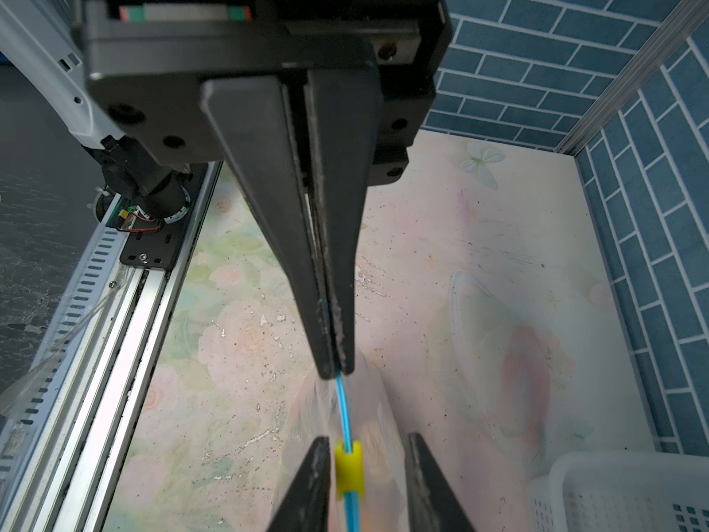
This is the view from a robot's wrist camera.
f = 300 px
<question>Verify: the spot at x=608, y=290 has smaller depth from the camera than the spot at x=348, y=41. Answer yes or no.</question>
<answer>no</answer>
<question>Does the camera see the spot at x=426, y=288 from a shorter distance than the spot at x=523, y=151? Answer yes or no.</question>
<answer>yes</answer>
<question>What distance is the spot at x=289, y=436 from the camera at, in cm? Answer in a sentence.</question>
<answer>The spot at x=289, y=436 sits about 37 centimeters away.</answer>
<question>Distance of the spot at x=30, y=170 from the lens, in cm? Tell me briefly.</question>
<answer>Estimated at 49 centimeters.</answer>
